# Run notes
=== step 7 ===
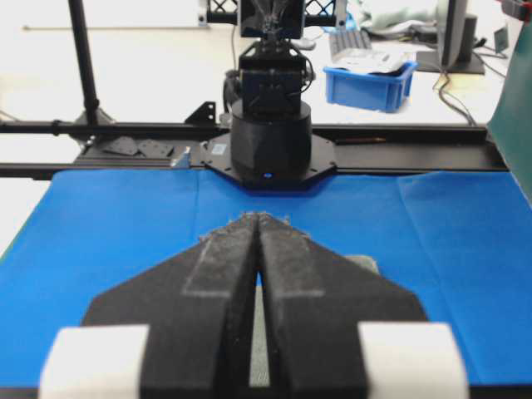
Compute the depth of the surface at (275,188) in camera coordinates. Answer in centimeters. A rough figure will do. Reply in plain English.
70 cm, roughly.
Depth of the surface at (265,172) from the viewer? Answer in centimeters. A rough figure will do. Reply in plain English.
It's roughly 71 cm from the lens.
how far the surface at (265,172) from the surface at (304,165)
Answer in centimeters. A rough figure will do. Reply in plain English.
Around 6 cm.
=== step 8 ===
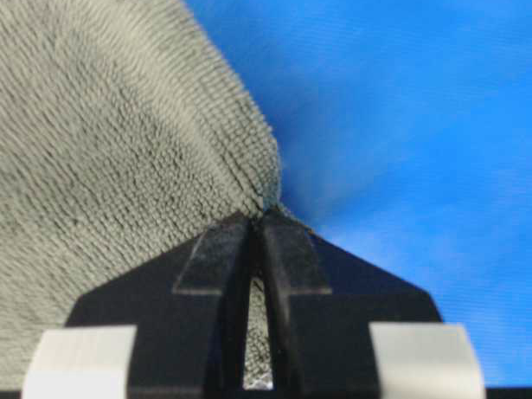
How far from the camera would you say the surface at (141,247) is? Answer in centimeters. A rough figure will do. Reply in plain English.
The surface at (141,247) sits about 17 cm away.
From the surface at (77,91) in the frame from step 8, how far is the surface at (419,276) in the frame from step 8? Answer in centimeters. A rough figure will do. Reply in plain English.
Close to 12 cm.
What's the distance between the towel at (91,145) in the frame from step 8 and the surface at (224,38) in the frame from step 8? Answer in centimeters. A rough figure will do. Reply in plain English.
About 5 cm, straight-line.
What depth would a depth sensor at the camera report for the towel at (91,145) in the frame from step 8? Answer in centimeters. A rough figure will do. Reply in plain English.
I'd say 17 cm.
